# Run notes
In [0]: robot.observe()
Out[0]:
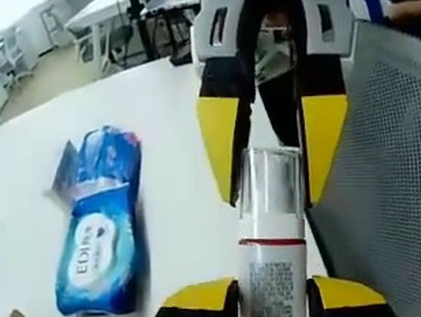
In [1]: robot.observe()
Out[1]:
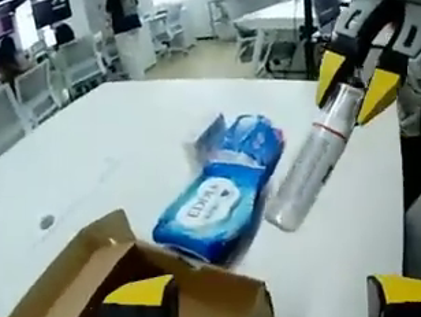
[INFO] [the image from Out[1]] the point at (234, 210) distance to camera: 15 inches
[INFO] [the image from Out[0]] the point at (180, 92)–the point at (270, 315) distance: 21 inches
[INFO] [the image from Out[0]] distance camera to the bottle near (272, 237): 4 inches
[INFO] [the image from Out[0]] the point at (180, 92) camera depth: 23 inches
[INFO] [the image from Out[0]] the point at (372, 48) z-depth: 9 inches
